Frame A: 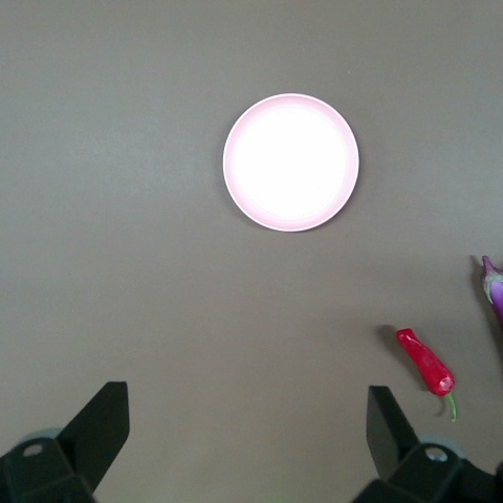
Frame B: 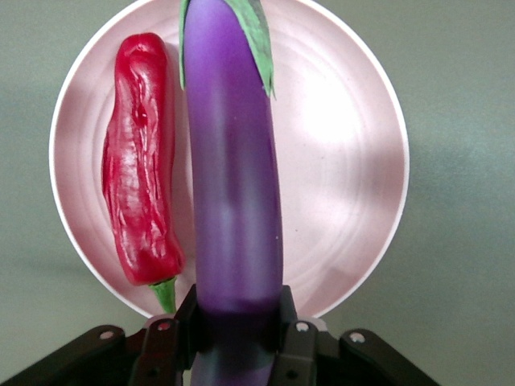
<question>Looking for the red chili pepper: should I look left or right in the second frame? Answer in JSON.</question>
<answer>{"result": "left"}</answer>
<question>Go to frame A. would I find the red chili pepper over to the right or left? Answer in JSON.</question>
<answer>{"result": "right"}</answer>
